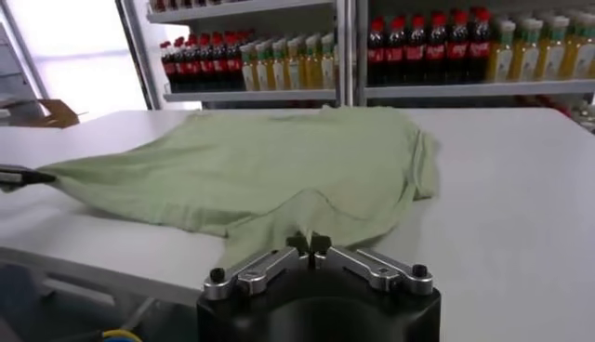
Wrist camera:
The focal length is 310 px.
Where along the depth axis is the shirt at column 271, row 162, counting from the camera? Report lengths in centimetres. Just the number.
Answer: 52.6
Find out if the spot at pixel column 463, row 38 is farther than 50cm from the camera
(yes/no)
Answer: Yes.
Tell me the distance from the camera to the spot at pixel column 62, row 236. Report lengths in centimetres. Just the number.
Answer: 39.1
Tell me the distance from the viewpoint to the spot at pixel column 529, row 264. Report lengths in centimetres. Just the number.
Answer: 29.4
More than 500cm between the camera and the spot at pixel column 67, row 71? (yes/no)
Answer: No.
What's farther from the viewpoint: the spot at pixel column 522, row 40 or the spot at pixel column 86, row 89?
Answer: spot at pixel column 86, row 89
